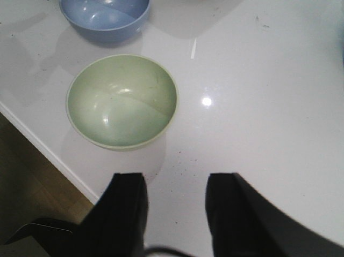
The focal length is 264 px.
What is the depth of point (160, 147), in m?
0.357
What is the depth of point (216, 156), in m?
0.356
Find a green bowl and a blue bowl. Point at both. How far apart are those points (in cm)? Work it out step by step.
Green bowl: at (123, 101), depth ≈ 37.1 cm
Blue bowl: at (105, 16), depth ≈ 46.7 cm
Difference across the image ≈ 16.4 cm
Depth difference = 46.7 − 37.1 = 9.6 cm
Straight-line distance = √(difference across the image² + depth difference²) = √(16.4² + 9.6²) = 19.0 cm
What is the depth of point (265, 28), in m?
0.471
